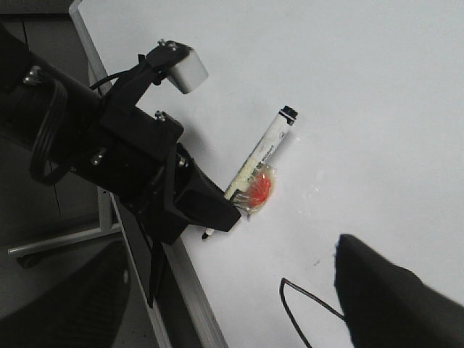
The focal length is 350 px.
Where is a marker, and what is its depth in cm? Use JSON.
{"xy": [284, 119], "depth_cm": 30.0}
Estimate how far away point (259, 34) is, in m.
0.379
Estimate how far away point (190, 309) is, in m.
0.304
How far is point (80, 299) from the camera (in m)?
0.078
